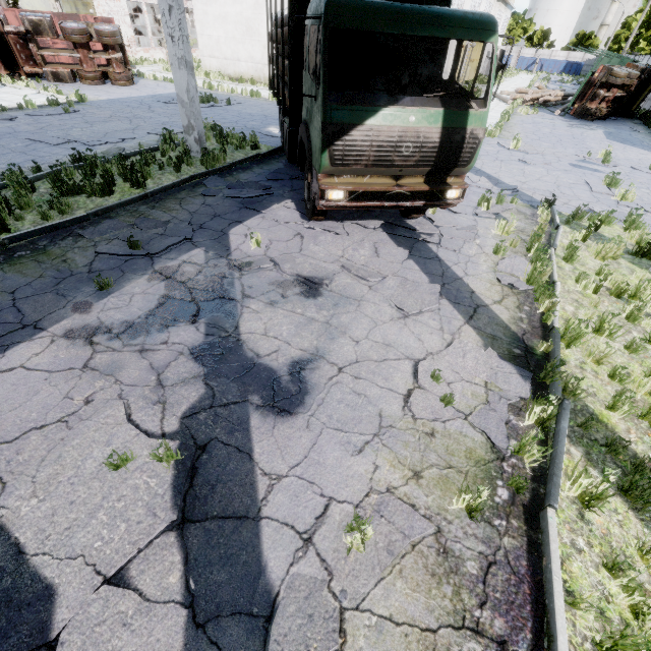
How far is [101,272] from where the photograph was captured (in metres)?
5.57

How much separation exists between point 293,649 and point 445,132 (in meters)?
6.74

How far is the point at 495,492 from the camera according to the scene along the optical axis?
10.6 feet

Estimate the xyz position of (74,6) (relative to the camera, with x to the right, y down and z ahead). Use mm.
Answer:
(-21834, -27768, 28344)

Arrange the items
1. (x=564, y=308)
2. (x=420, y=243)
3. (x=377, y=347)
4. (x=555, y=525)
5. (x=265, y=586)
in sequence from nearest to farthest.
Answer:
1. (x=265, y=586)
2. (x=555, y=525)
3. (x=377, y=347)
4. (x=564, y=308)
5. (x=420, y=243)

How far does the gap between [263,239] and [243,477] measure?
4771mm

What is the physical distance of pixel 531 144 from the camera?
14844mm

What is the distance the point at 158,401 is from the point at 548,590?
13.5ft

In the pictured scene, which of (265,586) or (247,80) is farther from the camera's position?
(247,80)

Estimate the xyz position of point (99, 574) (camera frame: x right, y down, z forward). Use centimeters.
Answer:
(-175, 193, 252)

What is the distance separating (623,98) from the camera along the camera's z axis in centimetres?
2311

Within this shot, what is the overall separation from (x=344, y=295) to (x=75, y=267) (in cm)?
467

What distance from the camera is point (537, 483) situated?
3336 mm

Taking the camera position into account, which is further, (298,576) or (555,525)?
(555,525)

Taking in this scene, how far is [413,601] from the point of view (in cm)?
257

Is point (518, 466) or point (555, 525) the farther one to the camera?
point (518, 466)

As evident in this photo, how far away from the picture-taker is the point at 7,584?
2.48 m

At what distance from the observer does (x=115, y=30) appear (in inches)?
731

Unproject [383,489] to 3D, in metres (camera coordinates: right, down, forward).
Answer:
(0.57, 1.61, 3.19)

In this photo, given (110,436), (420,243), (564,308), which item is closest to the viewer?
(110,436)

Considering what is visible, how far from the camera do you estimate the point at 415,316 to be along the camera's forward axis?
5.22 meters

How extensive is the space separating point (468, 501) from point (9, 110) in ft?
69.1

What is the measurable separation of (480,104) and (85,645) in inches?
315
